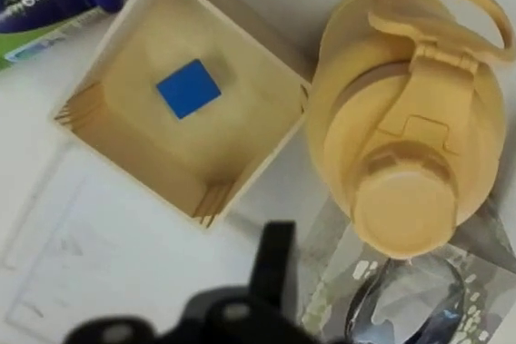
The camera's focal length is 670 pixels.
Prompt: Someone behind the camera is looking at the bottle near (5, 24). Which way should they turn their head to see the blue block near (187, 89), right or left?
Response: right

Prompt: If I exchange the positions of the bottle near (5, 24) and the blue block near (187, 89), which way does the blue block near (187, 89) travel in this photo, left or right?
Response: left

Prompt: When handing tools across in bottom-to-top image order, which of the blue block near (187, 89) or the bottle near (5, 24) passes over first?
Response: the blue block

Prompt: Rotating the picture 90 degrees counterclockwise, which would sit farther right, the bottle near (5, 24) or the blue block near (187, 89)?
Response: the blue block

